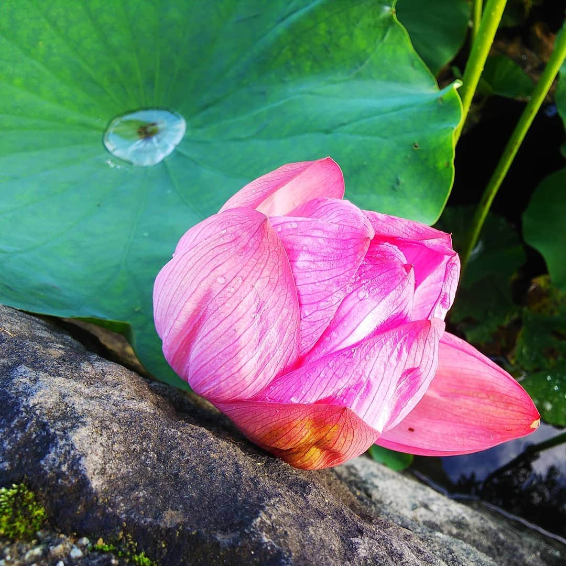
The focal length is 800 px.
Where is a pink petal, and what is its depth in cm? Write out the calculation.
Position in the image: (228, 306)
Edge pixels: (226, 398), (230, 210)
Apparent size = sqrt((230 - 226)^2 + (398 - 210)^2) = 188 px
Real size ≈ 7.5 cm
Depth = focal length * real size / apparent size = 800 * 7.5 / 188 = 31.9 cm
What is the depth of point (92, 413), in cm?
30.8
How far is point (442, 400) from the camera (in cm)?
36.9
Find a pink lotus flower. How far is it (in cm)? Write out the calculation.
Position in the image: (329, 327)
Edge pixels: (178, 242), (521, 435)
Apparent size = sqrt((521 - 178)^2 + (435 - 242)^2) = 394 px
Real size ≈ 15.8 cm
Depth = focal length * real size / apparent size = 800 * 15.8 / 394 = 32.1 cm
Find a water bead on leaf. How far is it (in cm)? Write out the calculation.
Position in the image: (145, 135)
Edge pixels: (104, 144), (185, 127)
Apparent size = sqrt((185 - 104)^2 + (144 - 127)^2) = 83 px
Real size ≈ 4.5 cm
Depth = focal length * real size / apparent size = 800 * 4.5 / 83 = 43.4 cm
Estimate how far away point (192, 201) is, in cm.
42.6
